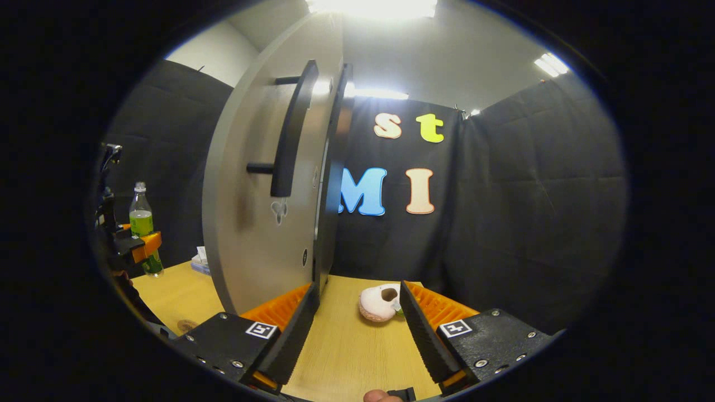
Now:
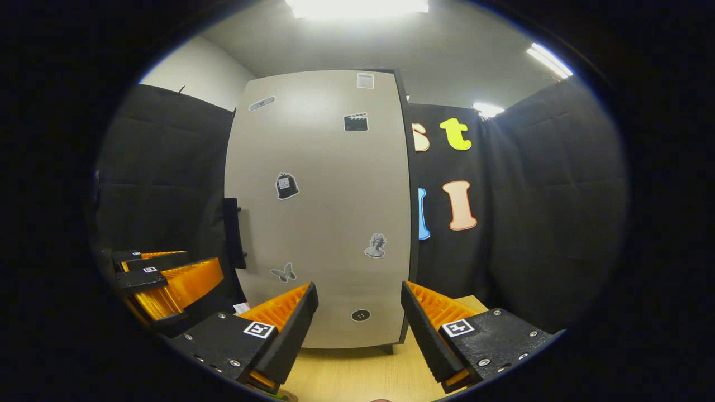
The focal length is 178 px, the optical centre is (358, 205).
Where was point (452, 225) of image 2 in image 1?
[409, 208]
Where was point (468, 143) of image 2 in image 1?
[440, 137]
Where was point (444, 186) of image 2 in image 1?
[407, 172]
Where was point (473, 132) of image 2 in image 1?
[449, 128]
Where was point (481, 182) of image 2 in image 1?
[446, 173]
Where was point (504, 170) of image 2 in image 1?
[472, 163]
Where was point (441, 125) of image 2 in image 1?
[417, 118]
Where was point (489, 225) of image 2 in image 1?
[448, 213]
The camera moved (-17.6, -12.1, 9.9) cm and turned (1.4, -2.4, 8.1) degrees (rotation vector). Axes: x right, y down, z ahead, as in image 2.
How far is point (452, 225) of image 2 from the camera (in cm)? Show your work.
Match in image 1: (409, 208)
Lens distortion: too large to triangulate
Depth: about 82.9 cm
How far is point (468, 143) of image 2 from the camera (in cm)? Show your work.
Match in image 1: (440, 137)
Lens distortion: too large to triangulate
Depth: about 89.6 cm
